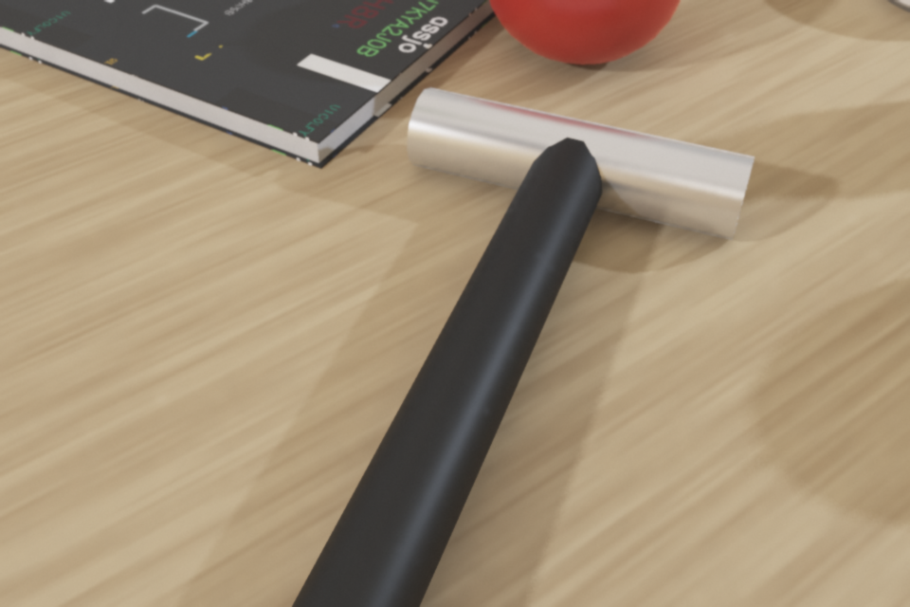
[INFO] how much farther the spot at pixel <171, 55> is than the hammer seen at <500, 316>: 11.9 centimeters
[INFO] camera depth of the spot at pixel <88, 64>: 38.5 centimeters
[INFO] depth to the spot at pixel <86, 36>: 39.1 centimeters
[INFO] further back: the spot at pixel <154, 571> or the spot at pixel <541, 303>: the spot at pixel <541, 303>
[INFO] distance camera to the spot at pixel <82, 507>: 24.9 centimeters
[INFO] depth at the spot at pixel <90, 457>: 26.0 centimeters
